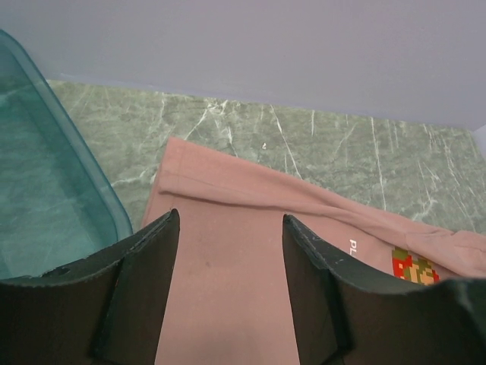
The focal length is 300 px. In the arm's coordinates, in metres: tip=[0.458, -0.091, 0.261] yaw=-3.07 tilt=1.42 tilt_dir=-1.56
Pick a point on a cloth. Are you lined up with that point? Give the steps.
Cloth: pixel (228, 315)
Where the gripper would land if lowered vertically: (167, 296)
Offset right in the image ≈ 0.076 m
Offset up in the image ≈ -0.016 m
Image right, in the arm's axes = (cos(yaw), sin(yaw)) = (cos(-3.07), sin(-3.07)) = (-0.997, -0.072)
Image up, in the arm's axes = (-sin(yaw), cos(yaw)) = (0.072, -0.997)
Move = offset right × image right + offset up × image up = 0.076 × (-0.997, -0.072) + (-0.016) × (0.072, -0.997) = (-0.077, 0.010) m
Target = tip + move = (0.458, -0.091) + (-0.077, 0.010) = (0.381, -0.081) m
Distance to move = √((-0.077)² + 0.010²) = 0.078 m
Lined up (within 0.02 m)? 0.078 ≥ 0.02, so no
